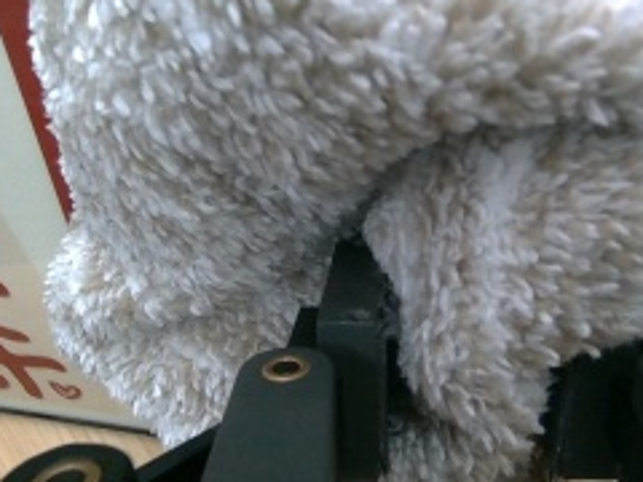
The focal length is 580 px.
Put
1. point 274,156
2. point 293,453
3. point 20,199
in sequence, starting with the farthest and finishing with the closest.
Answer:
point 20,199, point 274,156, point 293,453

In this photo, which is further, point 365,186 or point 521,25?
point 365,186

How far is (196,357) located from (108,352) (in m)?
0.02

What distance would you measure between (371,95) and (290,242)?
0.03 meters

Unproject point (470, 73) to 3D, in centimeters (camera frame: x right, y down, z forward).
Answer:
(1.7, -1.9, 6.5)

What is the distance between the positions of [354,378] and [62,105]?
57mm

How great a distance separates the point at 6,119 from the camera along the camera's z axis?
145mm

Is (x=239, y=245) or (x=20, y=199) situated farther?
(x=20, y=199)

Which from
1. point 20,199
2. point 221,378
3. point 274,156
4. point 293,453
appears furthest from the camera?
point 20,199

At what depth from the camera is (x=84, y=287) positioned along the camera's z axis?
112 mm

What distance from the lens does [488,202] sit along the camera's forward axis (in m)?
0.07

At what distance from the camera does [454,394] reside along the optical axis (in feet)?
0.25

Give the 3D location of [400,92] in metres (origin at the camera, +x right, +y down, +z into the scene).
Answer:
(0.010, -0.018, 0.069)

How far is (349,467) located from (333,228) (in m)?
0.04

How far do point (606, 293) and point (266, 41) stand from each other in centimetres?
5.2

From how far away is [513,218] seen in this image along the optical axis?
71 mm

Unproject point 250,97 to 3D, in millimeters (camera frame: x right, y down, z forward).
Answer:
(-9, -19, 78)

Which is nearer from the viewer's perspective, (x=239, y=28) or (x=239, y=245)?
(x=239, y=28)

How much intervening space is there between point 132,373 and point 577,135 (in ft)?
0.30

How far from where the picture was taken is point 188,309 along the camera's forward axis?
0.345 ft

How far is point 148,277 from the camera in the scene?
4.05 inches

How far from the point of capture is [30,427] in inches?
10.16

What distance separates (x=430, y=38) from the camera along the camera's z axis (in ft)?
0.22
